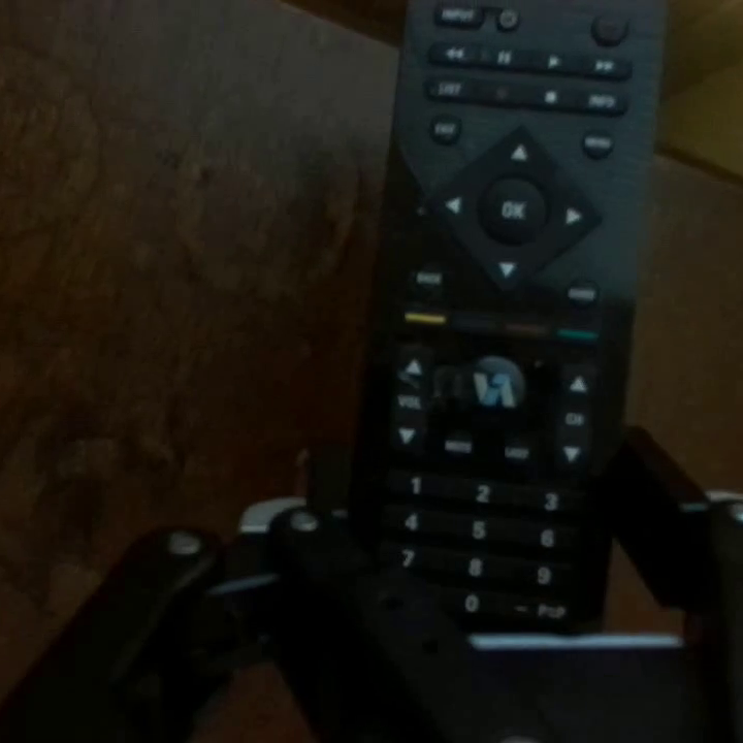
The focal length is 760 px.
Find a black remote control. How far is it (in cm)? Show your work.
Position in the image: (529, 73)
Edge pixels: (375, 294), (631, 322)
Apparent span = sqrt((631 - 375)^2 + (322 - 294)^2) = 258 px
Physical span ≈ 5.2 cm
Depth = focal length * physical span / apparent span = 760 * 5.2 / 258 = 15.3 cm
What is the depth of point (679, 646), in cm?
9.7
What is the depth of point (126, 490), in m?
0.225
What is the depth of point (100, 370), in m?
0.222
